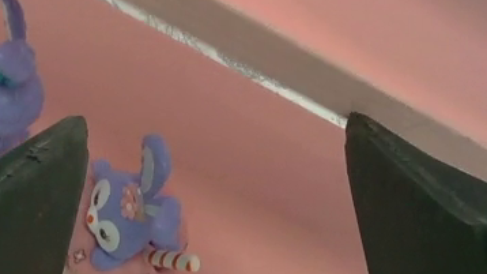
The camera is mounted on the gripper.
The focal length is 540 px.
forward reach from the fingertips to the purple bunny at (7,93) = 5.0 centimeters
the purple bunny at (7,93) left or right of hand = Left
